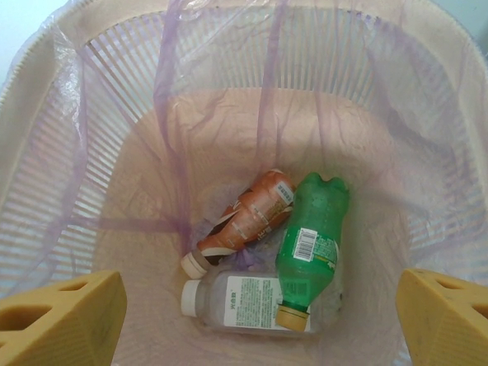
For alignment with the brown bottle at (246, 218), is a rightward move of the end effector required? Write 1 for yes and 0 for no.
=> 0
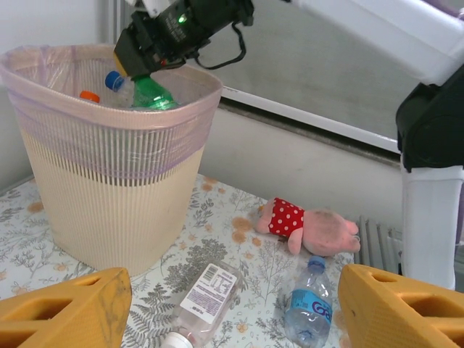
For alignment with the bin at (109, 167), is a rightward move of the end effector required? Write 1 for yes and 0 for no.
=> 0
